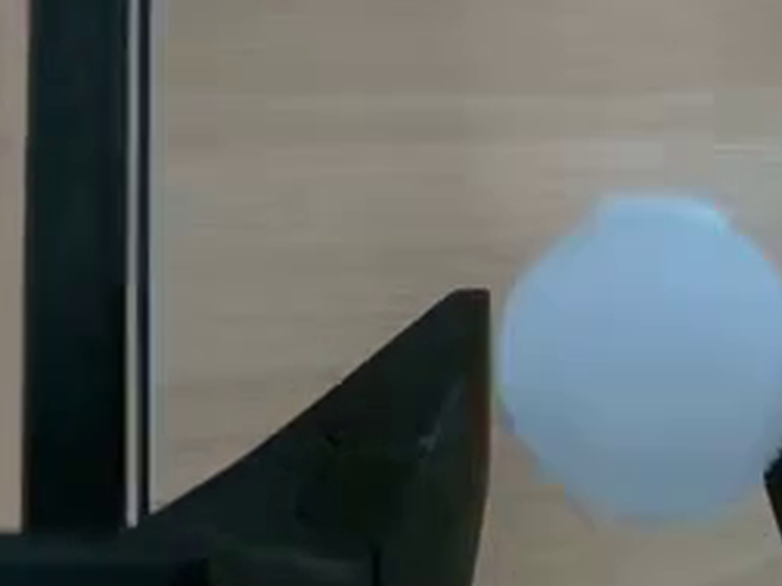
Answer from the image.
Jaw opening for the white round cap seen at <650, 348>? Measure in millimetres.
25

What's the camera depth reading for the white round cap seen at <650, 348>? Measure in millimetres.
82

